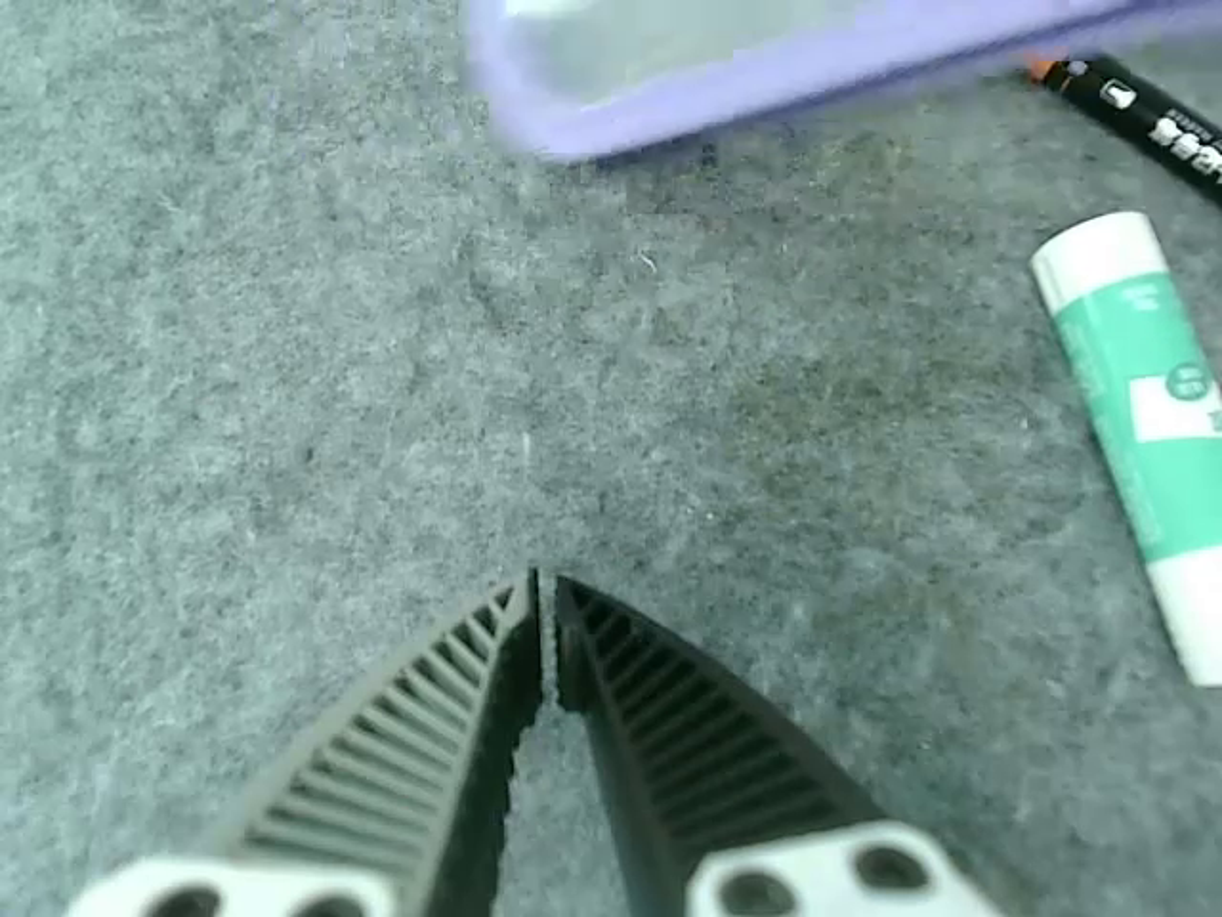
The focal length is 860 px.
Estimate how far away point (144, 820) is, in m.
0.146
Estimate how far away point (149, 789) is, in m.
0.148
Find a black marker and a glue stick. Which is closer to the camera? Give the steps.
Black marker: at (1154, 125), depth ≈ 17.3 cm
Glue stick: at (1138, 400), depth ≈ 14.5 cm
Compare the depths: 14.5 < 17.3
Answer: glue stick
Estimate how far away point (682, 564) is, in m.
0.156
